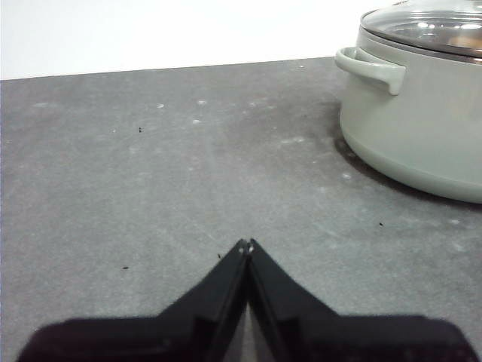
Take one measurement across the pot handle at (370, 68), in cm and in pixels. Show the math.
Actual size ~ 6.2 cm
Edge pixels: (336, 54), (402, 82)
Apparent size = sqrt((402 - 336)**2 + (82 - 54)**2) = 72 px
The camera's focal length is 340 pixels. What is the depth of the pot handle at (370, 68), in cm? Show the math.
Depth = focal length * actual size / apparent size = 340 * 6.2 / 72 = 29.3 cm
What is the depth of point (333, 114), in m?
0.498
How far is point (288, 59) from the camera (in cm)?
73.7
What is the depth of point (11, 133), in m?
0.450
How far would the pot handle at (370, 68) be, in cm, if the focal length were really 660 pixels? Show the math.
Depth = focal length * actual size / apparent size = 660 * 6.2 / 72 = 56.8 cm
